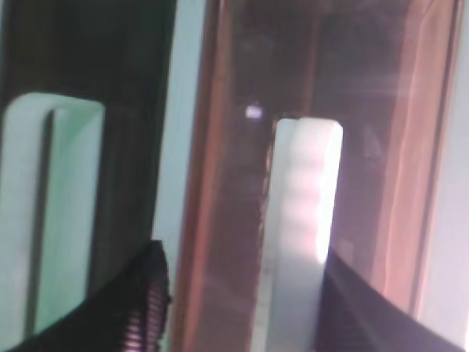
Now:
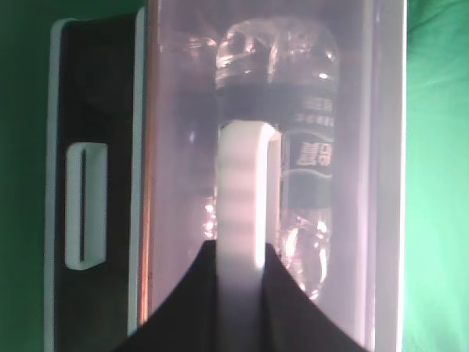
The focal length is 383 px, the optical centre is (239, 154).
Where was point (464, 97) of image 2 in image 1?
out of view
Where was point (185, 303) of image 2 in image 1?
on the gripper
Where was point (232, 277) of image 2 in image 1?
moved
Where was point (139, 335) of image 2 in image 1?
on the gripper
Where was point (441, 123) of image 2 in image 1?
out of view
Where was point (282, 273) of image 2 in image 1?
on the gripper
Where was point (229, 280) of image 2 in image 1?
moved
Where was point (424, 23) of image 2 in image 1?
out of view
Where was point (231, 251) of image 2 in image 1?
moved
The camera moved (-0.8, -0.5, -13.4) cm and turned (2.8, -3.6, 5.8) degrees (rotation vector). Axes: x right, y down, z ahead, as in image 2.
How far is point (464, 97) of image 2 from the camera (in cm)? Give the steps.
In image 1: out of view, so can't triangulate
Depth ≈ 39.0 cm
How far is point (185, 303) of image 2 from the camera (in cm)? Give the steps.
In image 1: it moves with the camera, so can't triangulate
Depth ≈ 8.0 cm
